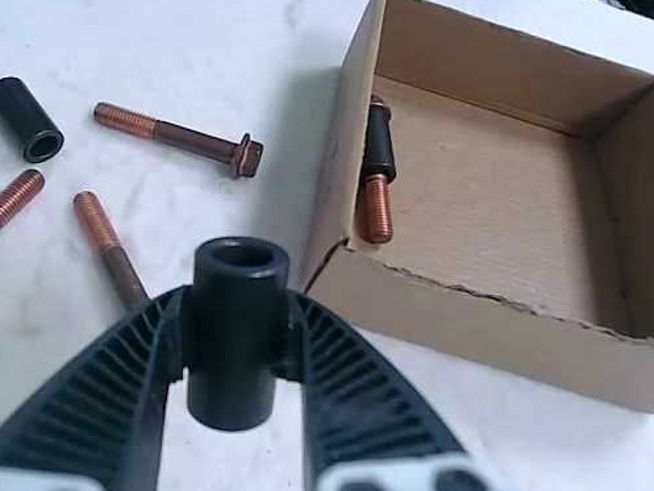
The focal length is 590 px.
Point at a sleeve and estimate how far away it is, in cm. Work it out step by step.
Location: (236, 360)
Edges: (237, 237), (237, 431)
Apparent size = 431 - 237 = 194 px
True size: about 4.2 cm
Distance = focal length * true size / apparent size = 590 * 4.2 / 194 = 12.8 cm
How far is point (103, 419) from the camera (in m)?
0.091
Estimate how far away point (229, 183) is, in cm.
25.8
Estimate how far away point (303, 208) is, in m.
0.259
